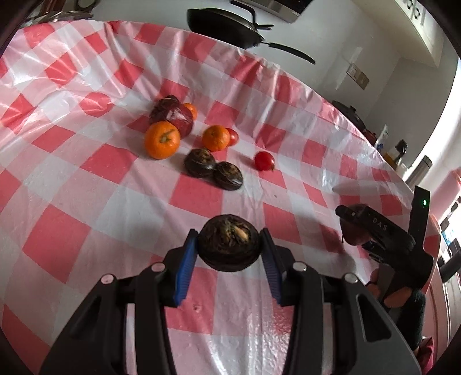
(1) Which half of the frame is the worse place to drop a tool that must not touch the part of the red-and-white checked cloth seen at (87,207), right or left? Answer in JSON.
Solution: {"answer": "left"}
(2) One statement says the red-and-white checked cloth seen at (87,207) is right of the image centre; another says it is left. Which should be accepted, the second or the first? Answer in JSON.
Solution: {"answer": "the second"}
